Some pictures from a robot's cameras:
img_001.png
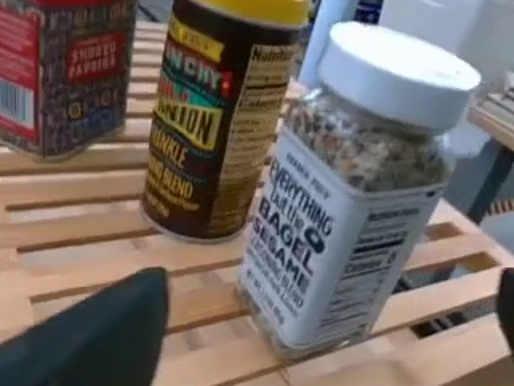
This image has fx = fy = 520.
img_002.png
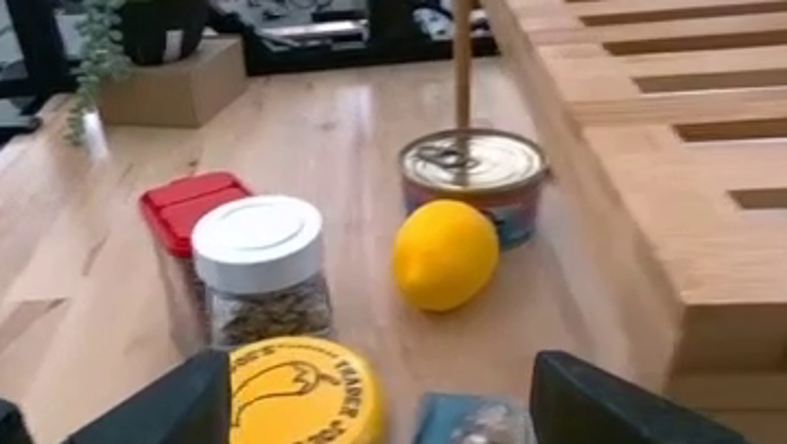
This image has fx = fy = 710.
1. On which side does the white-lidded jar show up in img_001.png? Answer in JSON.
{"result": "right"}
